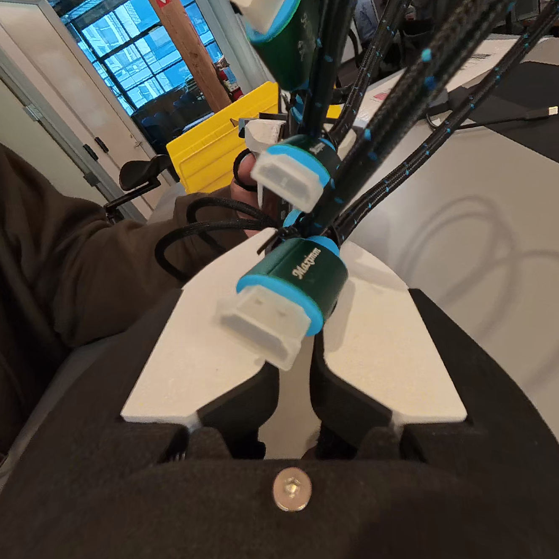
Seen from the camera, the spot at [0, 340] lies at a depth of 356 mm.
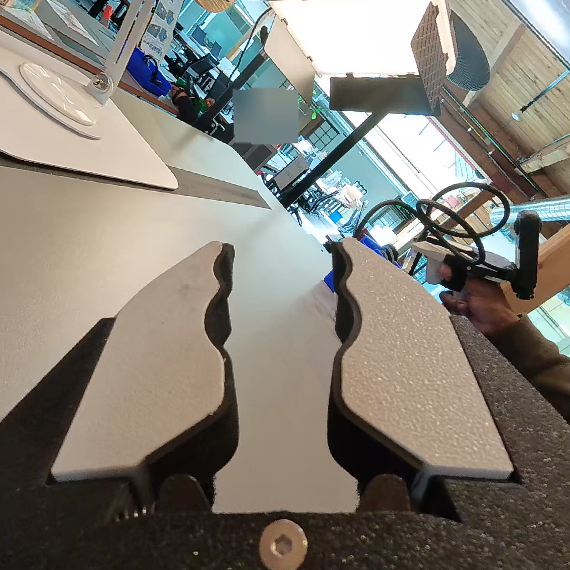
Seen from the camera, the spot at [513, 324] lies at a depth of 578 mm.
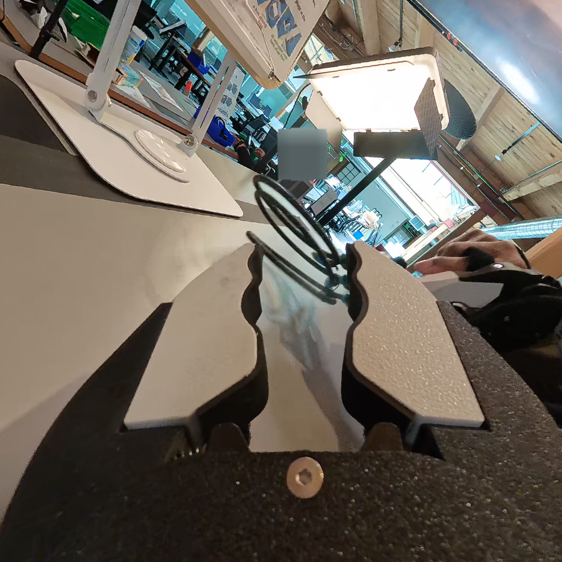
Seen from the camera, the spot at [359, 69] lies at a depth of 567 mm.
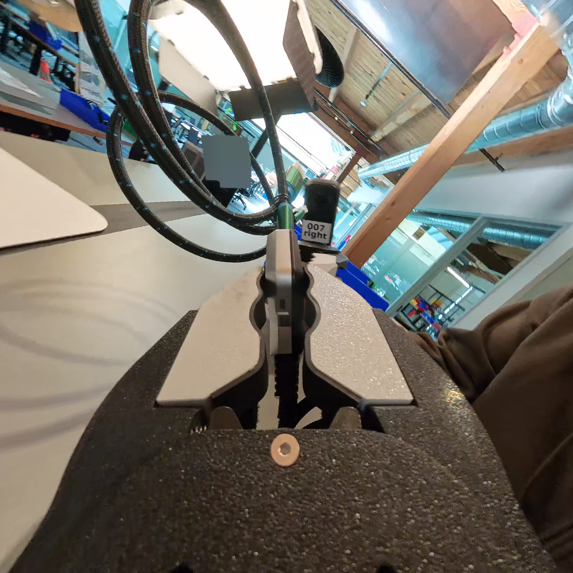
Seen from the camera, the spot at [84, 207] lies at a depth of 273 mm.
